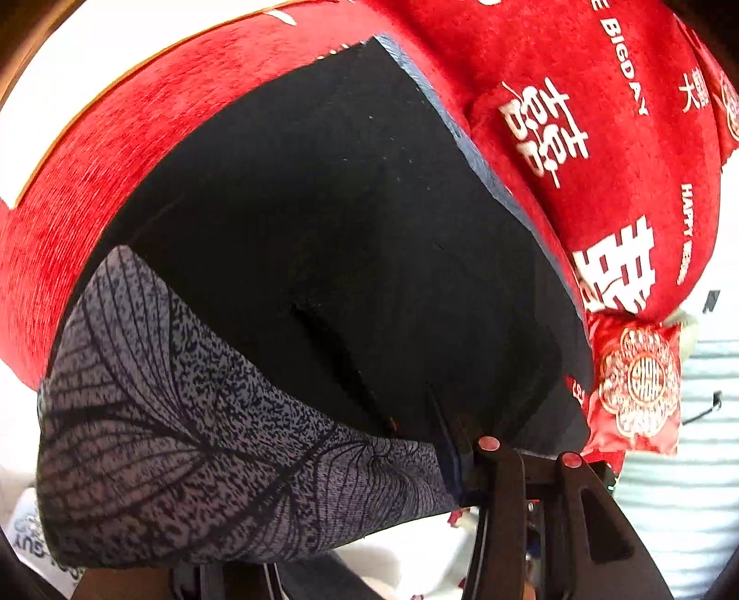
Question: Please report the distance between the lens and the spot at pixel (x=268, y=110).
A: 0.104m
B: 0.062m
Answer: A

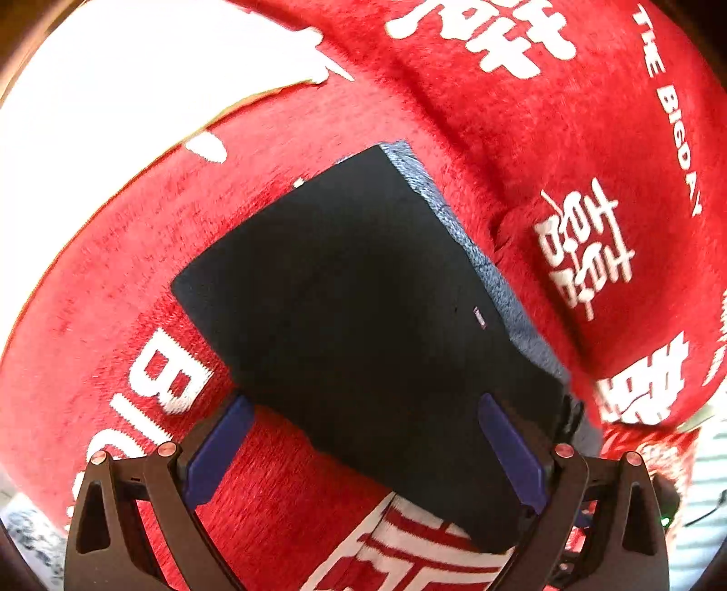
Question: Please report the distance between the lens and the spot at pixel (x=148, y=330).
A: 0.048m
B: 0.022m
C: 0.102m
Answer: C

